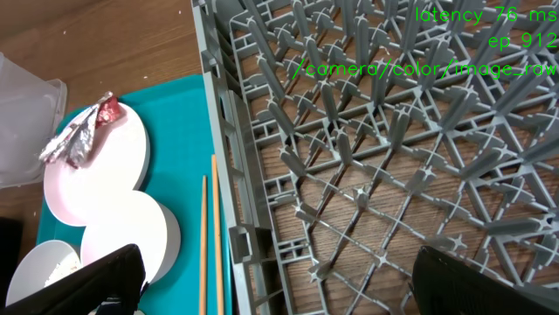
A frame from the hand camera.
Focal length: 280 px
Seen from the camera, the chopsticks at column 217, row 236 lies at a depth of 34.0cm.
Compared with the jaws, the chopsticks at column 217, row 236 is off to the left.
